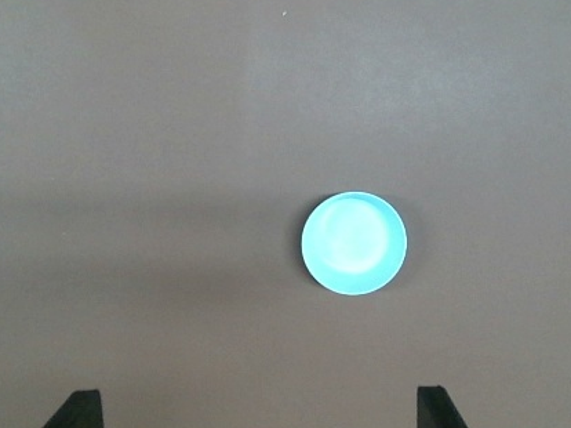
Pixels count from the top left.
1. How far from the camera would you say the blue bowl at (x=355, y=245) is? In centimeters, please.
64.2
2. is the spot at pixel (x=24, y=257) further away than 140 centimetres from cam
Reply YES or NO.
NO
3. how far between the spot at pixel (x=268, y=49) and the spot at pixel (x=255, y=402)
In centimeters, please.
43.8
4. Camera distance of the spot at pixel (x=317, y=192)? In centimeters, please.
64.5
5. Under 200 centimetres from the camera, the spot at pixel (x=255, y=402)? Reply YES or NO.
YES
